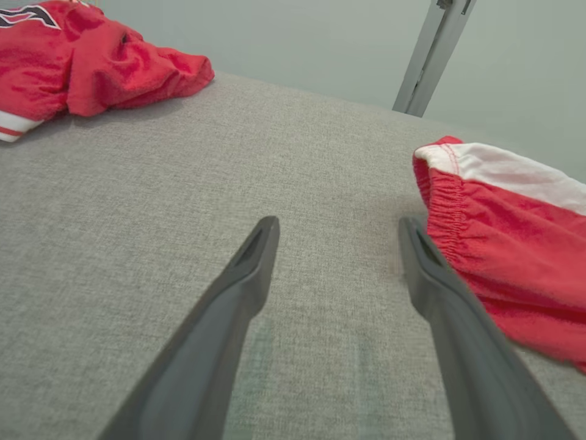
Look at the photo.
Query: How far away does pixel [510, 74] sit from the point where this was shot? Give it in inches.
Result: 22.1
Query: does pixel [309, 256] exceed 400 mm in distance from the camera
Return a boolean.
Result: False
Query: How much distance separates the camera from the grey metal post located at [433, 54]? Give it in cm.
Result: 55.9
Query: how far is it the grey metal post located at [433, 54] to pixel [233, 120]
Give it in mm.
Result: 513
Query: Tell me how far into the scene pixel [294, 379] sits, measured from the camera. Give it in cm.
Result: 12.9
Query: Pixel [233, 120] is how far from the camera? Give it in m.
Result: 0.264
